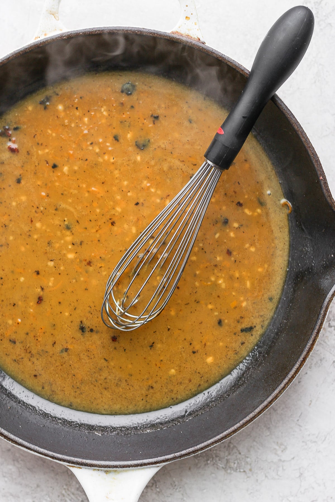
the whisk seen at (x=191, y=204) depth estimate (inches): 15.5
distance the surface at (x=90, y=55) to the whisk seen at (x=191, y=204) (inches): 4.8
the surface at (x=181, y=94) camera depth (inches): 16.2
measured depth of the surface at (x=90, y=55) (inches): 15.9
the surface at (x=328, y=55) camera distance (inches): 16.4
